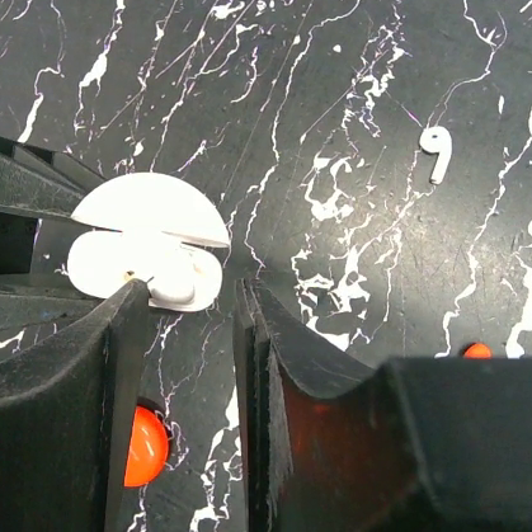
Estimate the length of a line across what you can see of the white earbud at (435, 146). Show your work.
Actual span: about 3.4 cm
Opposite edges: (435, 126), (435, 183)
Span in the image = 183 - 126 = 57 px
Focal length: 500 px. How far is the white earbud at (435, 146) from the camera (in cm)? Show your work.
Distance = focal length * actual span / span in the image = 500 * 3.4 / 57 = 29.8 cm
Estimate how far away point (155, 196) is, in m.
0.143
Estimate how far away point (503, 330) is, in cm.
28.1
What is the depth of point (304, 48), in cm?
32.2
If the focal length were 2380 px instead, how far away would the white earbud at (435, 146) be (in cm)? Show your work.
Distance = focal length * actual span / span in the image = 2380 * 3.4 / 57 = 142.0 cm
